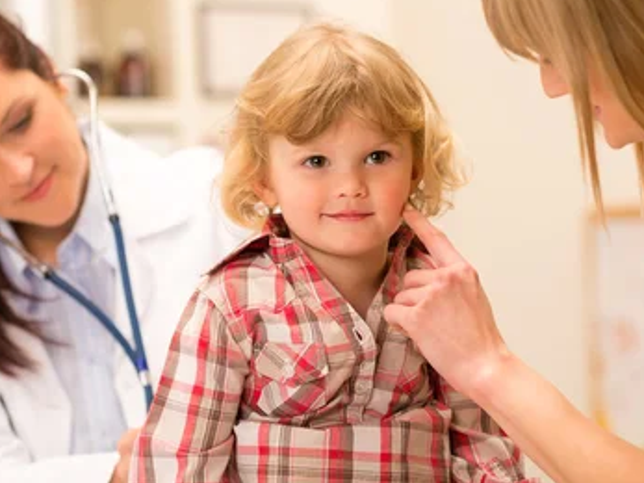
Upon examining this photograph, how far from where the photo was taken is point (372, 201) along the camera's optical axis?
1.23m

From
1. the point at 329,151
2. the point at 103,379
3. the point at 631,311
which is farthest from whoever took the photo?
the point at 631,311

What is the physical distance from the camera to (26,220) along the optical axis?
1865mm

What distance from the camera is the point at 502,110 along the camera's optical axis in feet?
11.1

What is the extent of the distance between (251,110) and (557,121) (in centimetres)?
210

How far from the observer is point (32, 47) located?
1883mm

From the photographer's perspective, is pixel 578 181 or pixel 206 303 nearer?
pixel 206 303

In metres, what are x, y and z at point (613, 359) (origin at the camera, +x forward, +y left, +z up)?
(3.10, -0.74, -0.30)

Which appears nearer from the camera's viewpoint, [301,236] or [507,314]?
[301,236]

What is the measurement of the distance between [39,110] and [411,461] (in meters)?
0.86

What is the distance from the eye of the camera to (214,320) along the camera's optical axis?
48.4 inches

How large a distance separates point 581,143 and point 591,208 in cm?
218

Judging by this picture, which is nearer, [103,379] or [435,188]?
[435,188]

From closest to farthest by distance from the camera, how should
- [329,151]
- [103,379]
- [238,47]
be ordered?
1. [329,151]
2. [103,379]
3. [238,47]

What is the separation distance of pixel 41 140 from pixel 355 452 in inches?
31.8

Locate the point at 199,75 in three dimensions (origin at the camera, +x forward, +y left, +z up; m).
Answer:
(3.67, 0.37, 0.50)

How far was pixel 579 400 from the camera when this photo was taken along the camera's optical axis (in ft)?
10.6

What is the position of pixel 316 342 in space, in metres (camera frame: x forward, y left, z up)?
(1.23, 0.01, -0.10)

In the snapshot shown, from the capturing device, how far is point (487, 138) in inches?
135

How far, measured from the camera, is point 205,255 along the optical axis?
72.1 inches

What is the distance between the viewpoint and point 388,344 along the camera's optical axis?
4.18 ft

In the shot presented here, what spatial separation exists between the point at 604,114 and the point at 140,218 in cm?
92

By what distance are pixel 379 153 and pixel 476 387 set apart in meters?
0.27
